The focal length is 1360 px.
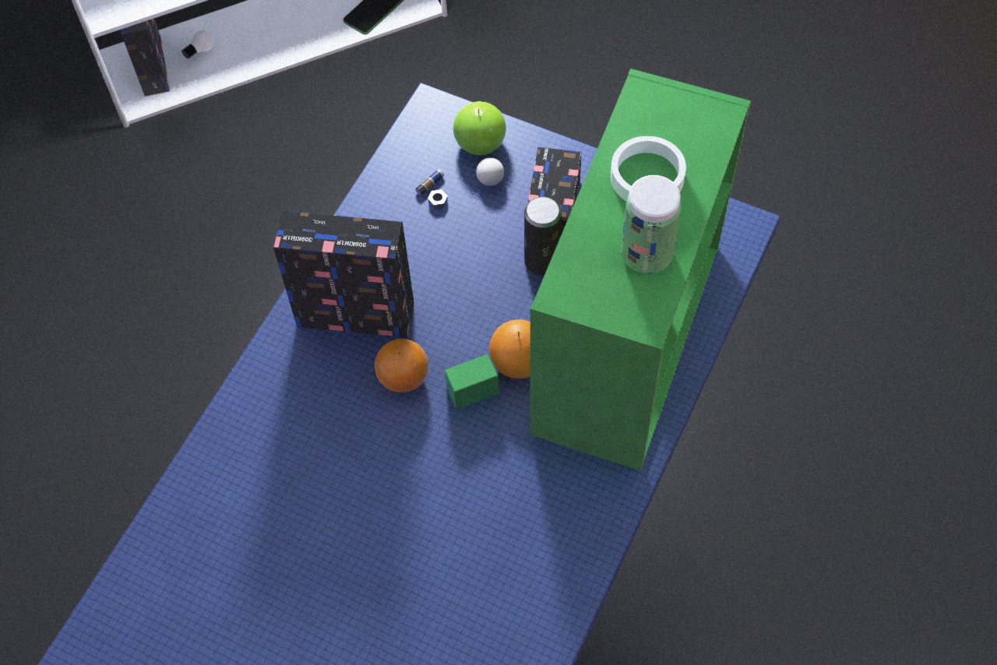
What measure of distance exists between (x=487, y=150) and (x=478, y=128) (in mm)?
43

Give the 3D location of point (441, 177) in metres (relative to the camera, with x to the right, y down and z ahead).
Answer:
(-0.089, -0.241, 2.106)

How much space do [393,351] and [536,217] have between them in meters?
0.275

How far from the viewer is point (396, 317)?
1.925 m

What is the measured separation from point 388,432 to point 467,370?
0.143m

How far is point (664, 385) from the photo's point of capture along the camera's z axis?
75.43 inches

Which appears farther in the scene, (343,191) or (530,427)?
(343,191)

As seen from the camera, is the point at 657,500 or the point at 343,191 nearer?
the point at 657,500

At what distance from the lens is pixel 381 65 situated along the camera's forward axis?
3209 mm

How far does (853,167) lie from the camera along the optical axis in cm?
303.4

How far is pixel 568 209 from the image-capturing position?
78.38 inches

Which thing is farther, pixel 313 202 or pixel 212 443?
pixel 313 202

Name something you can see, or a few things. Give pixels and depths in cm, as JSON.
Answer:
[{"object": "box", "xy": [346, 273], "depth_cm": 183.9}, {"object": "block", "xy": [472, 381], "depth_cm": 187.5}]

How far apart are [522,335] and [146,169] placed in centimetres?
149.5

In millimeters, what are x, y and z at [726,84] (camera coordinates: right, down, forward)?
(530, -577, 3160)

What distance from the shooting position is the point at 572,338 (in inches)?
63.72

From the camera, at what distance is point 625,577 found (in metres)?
2.571

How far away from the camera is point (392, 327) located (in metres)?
1.952
